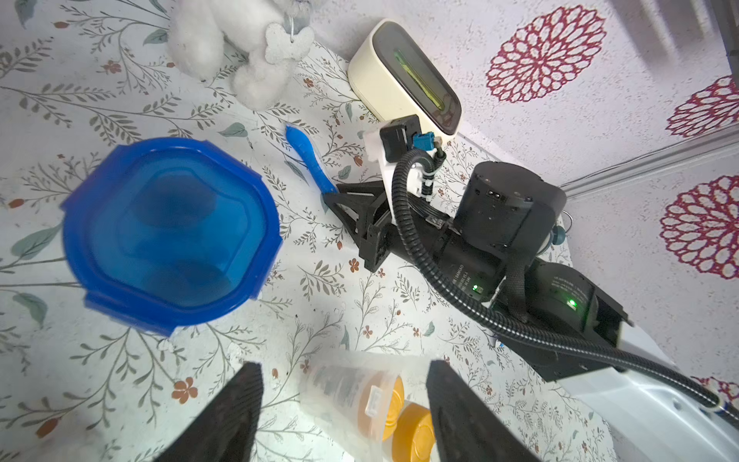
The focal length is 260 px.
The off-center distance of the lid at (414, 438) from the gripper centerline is 0.044 m right.
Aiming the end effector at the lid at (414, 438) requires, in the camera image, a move down.
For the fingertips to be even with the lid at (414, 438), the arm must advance 0.037 m.
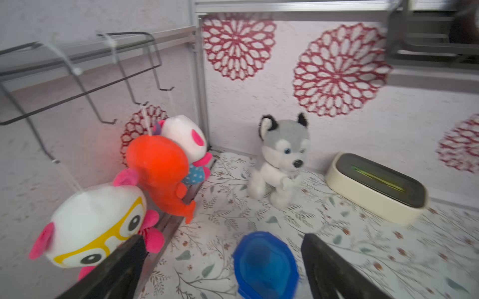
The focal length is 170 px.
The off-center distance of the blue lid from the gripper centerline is 0.050 m right.
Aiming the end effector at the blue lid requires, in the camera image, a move down.
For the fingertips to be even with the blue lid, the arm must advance 0.072 m.
